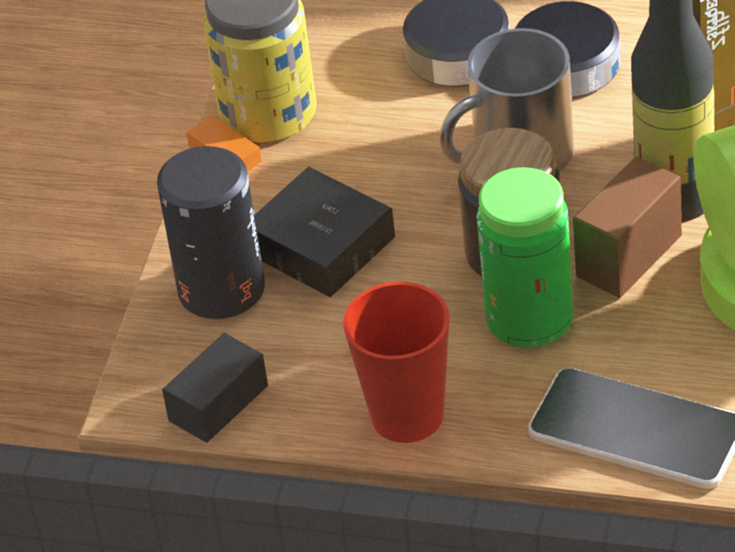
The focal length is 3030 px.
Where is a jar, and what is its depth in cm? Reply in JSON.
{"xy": [525, 257], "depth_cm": 213.5}
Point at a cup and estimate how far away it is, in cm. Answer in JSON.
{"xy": [400, 357], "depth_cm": 207.6}
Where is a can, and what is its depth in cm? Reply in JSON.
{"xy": [211, 231], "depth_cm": 218.7}
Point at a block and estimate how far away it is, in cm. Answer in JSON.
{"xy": [224, 139], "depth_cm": 237.3}
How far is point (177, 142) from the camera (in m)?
3.71
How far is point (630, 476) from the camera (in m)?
2.11
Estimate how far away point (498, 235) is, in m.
2.13
